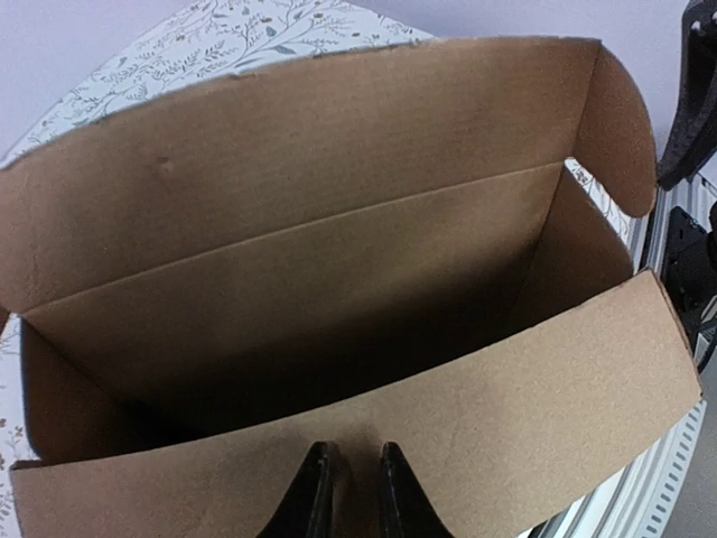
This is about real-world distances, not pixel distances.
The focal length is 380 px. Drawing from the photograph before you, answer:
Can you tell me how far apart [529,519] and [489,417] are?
0.118 feet

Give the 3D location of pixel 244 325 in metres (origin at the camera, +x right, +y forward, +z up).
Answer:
(-0.049, 0.164, -0.028)

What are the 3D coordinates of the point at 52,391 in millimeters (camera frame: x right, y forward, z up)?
(-127, 119, -54)

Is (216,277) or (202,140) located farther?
(216,277)

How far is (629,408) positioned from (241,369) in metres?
0.18

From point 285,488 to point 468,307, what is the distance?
0.525 feet

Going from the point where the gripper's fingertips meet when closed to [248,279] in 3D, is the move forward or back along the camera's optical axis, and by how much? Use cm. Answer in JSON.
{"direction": "forward", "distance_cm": 5.2}

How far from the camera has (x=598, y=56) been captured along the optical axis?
0.369 feet

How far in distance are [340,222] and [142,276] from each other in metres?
0.07

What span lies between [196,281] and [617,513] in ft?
1.23

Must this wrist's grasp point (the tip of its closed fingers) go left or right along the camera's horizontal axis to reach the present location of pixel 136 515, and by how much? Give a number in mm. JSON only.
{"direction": "left", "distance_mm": 67}

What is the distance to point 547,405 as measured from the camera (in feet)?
0.34

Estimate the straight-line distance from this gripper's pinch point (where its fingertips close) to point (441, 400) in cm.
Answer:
3.0

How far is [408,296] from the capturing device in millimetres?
191

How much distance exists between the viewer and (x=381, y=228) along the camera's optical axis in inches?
5.82

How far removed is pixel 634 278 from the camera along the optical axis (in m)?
0.12

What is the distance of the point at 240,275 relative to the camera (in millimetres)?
141

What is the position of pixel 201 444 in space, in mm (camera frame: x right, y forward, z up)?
(-44, 96, -52)

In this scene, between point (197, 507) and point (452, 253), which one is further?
point (452, 253)

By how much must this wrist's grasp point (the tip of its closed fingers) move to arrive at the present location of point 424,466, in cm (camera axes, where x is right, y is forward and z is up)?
(1.9, 0.2, -0.4)

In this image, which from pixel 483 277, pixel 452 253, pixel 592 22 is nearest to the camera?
pixel 452 253

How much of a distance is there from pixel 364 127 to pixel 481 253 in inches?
3.96

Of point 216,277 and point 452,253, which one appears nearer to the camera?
point 216,277

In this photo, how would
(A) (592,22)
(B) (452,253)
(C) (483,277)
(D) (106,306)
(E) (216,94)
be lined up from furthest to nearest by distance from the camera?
(A) (592,22), (C) (483,277), (B) (452,253), (D) (106,306), (E) (216,94)

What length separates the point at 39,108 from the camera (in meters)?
0.37

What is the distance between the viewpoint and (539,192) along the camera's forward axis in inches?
6.43

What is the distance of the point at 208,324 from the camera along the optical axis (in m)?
0.16
